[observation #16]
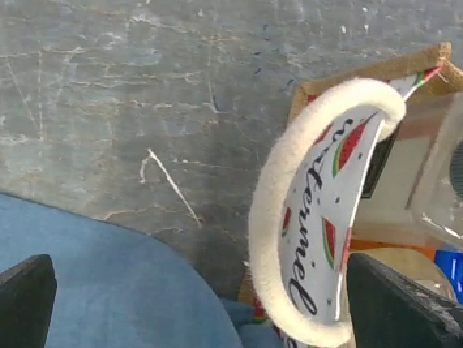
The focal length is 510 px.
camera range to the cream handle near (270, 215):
165 millimetres
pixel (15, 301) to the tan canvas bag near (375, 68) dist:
262 millimetres
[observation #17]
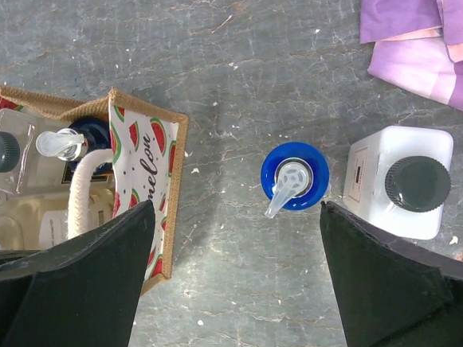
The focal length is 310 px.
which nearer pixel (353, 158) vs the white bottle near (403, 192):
the white bottle near (403, 192)
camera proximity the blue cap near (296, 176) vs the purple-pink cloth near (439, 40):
the blue cap
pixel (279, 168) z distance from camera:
227 millimetres
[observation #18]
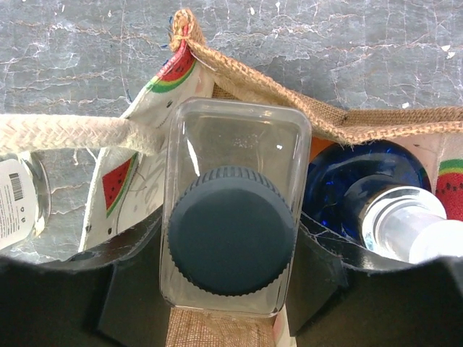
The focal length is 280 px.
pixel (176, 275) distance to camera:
109 millimetres
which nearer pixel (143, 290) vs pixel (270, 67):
pixel (143, 290)
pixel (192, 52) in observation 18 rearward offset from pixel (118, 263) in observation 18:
30 millimetres
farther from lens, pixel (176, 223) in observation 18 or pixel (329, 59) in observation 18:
pixel (329, 59) in observation 18
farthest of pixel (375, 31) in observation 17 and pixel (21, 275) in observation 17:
pixel (375, 31) in observation 17
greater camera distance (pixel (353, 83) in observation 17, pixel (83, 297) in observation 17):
pixel (353, 83) in observation 17
